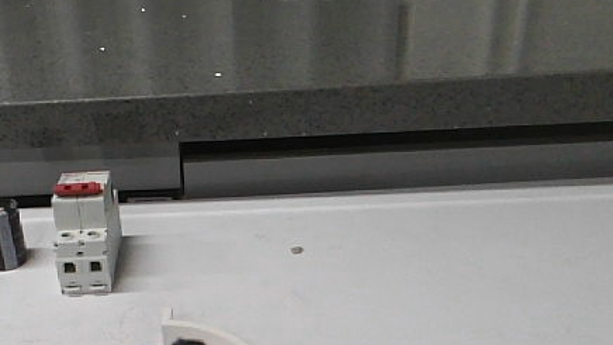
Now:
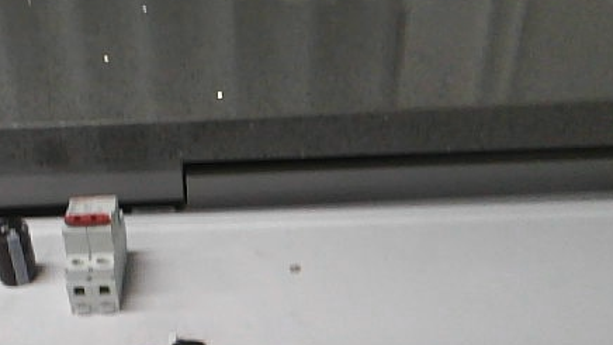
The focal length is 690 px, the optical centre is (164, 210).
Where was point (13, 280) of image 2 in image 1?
[1, 265]
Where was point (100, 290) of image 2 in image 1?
[91, 267]
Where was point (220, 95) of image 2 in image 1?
[218, 75]
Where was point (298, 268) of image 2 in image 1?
[301, 249]
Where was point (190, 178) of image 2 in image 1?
[187, 164]
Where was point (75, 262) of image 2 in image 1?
[65, 236]
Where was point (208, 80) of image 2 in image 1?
[206, 64]
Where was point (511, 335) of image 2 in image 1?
[529, 308]
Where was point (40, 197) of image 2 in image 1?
[31, 186]
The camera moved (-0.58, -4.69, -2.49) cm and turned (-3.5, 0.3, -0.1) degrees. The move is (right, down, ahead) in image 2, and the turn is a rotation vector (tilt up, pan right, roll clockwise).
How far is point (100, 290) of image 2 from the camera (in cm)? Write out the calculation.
In image 1: (91, 267)
Lens distortion: small
With the camera's turn undone = (91, 267) rotated by (3.5, -0.3, 0.1) degrees = (88, 225)
Parallax in y = 225 - 290 = -65 px
Pixels from centre = 225 - 210 = 15 px
Depth = (focal length * move down - pixels from centre * move ahead) / parallax = (690 * (-4.69) - 15 * (-2.49)) / (-65) = (-3236.1 - (-37.35)) / (-65) = -3198.75 / (-65) = 49.2 cm
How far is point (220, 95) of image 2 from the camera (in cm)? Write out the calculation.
In image 1: (218, 75)
Lens distortion: small
With the camera's turn undone = (218, 75) rotated by (3.5, -0.3, 0.1) degrees = (215, 31)
Parallax in y = 31 - 95 = -64 px
Pixels from centre = 31 - 210 = -179 px
Depth = (focal length * move down - pixels from centre * move ahead) / parallax = (690 * (-4.69) - (-179) * (-2.49)) / (-64) = (-3236.1 - 445.71) / (-64) = -3681.81 / (-64) = 57.5 cm
